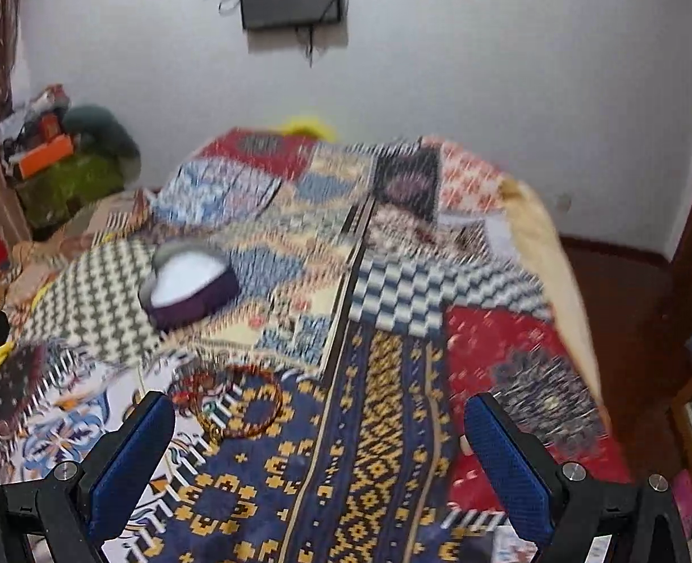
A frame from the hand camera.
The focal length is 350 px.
**Question:** I'm wondering how far the spot at column 342, row 315 is from the spot at column 395, row 195. Report lengths in centimeters. Number only.
**Answer:** 44.8

**Question:** How much greater is the camera distance to the spot at column 387, row 12 than to the spot at column 395, row 195 in centimeters? Number only.
**Answer:** 38.8

**Question:** i need the depth for the spot at column 257, row 19
Report lengths in centimeters. Number only.
**Answer:** 106.2

**Question:** Determine whether the spot at column 342, row 315 is located at a distance greater than 20 centimetres from the camera.
**Answer:** yes

**Question:** Of the spot at column 243, row 460 and the spot at column 560, row 424, which sits deeper in the scene?
**Answer:** spot at column 560, row 424

**Question:** Measure how far the spot at column 39, row 183 and the spot at column 560, row 424 are from each other. Report lengths in centimeters. Number only.
**Answer:** 190.9

**Question:** In three-dimensional space, how far apart are the spot at column 387, row 12 and the spot at column 257, row 19 in centimeters? Number only.
**Answer:** 50.3

